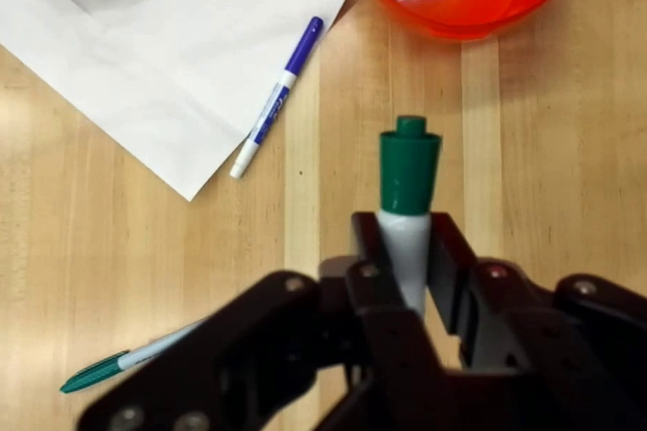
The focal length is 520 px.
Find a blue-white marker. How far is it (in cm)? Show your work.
Pixel: (316, 25)
Edge pixels: (234, 177), (320, 18)
Apparent size = sqrt((320 - 234)^2 + (177 - 18)^2) = 181 px
True size ≈ 13.7 cm
Distance = focal length * true size / apparent size = 520 * 13.7 / 181 = 39.4 cm
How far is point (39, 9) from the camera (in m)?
0.431
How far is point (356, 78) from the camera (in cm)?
39.6
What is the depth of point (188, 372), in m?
0.090
